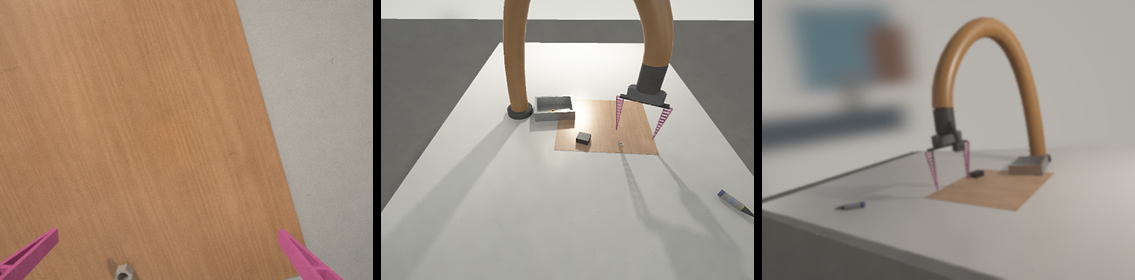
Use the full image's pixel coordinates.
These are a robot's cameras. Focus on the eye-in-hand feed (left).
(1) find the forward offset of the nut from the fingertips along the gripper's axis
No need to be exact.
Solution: 18 mm
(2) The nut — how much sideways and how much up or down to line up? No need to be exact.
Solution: Left 27 mm, down 31 mm
